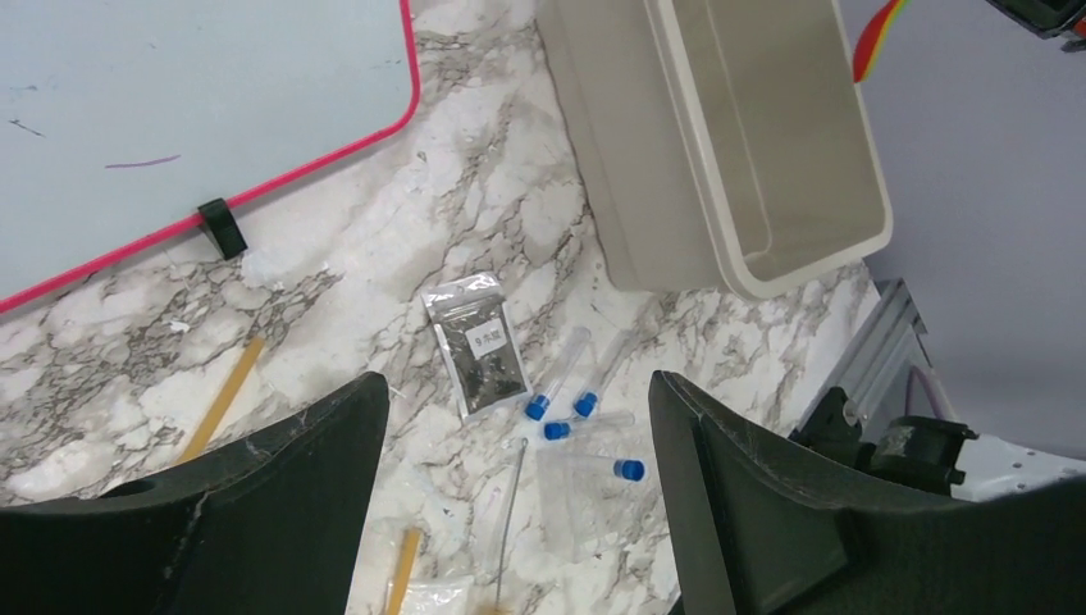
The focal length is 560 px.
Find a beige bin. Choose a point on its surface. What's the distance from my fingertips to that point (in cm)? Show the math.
Where the fingertips would meet: at (521, 384), depth: about 14.9 cm
Beige bin: at (665, 69), depth: about 33.2 cm
Ahead = object depth - fingertip depth = 33.2 - 14.9 = 18.3 cm
Right of the fingertips: about 7.8 cm
Down from the fingertips: about -16.6 cm
Total distance = sqrt(ahead^2 + right^2 + down^2) = sqrt(18.3^2 + 7.8^2 + (-16.6)^2) = 25.9 cm
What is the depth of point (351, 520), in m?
0.12
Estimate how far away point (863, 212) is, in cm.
45.3
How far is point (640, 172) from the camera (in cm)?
38.9
